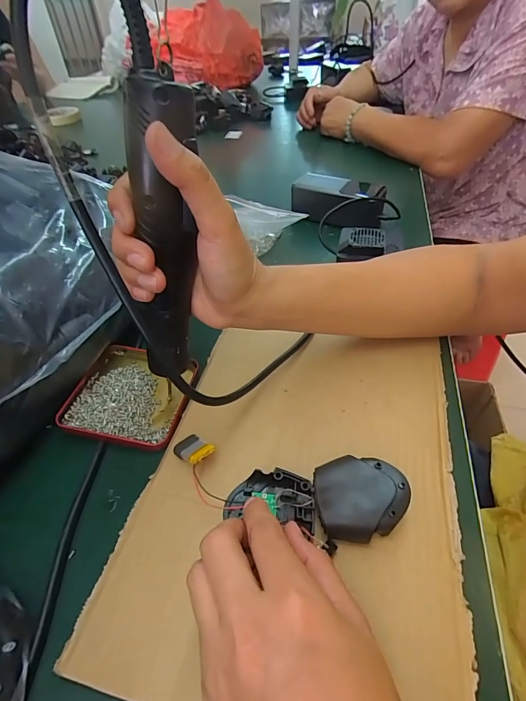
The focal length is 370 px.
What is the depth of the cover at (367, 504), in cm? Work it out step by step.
Opposite edges: (314, 499), (410, 499)
Actual size across the line of sight ≈ 6.5 cm
Size in the image = 410 - 314 = 96 px
Distance from the camera = focal length · actual size / size in the image = 370 · 6.5 / 96 = 25.1 cm
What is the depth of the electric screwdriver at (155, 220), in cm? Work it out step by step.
Opposite edges: (159, 74), (159, 345)
Actual size across the line of sight ≈ 18.0 cm
Size in the image = 345 - 74 = 271 px
Distance from the camera = focal length · actual size / size in the image = 370 · 18.0 / 271 = 24.6 cm
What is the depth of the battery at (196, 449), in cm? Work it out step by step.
Opposite edges: (173, 452), (214, 447)
Actual size across the line of sight ≈ 3.2 cm
Size in the image = √((214 - 173)² + (452 - 447)²) = 41 px
Distance from the camera = focal length · actual size / size in the image = 370 · 3.2 / 41 = 28.9 cm
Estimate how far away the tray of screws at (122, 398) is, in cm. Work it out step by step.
Opposite edges: (80, 380), (176, 428)
Actual size across the line of sight ≈ 9.7 cm
Size in the image = √((176 - 80)² + (428 - 380)²) = 107 px
Distance from the camera = focal length · actual size / size in the image = 370 · 9.7 / 107 = 33.5 cm
